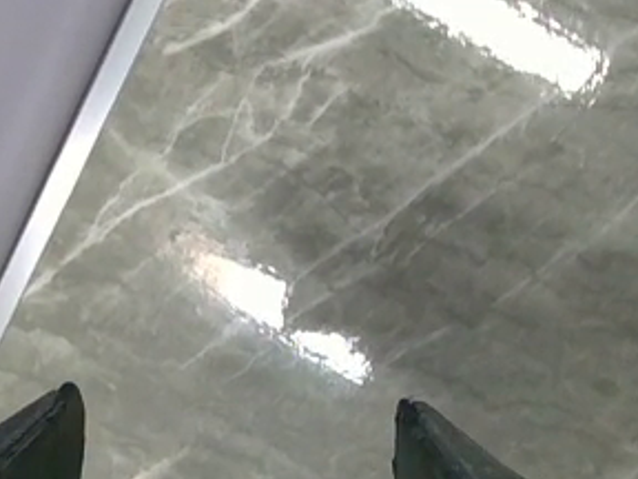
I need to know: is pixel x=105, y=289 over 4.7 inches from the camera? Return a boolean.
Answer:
True
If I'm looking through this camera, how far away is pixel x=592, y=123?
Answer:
About 9.3 inches.
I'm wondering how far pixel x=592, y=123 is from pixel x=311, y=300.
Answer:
About 3.6 inches.
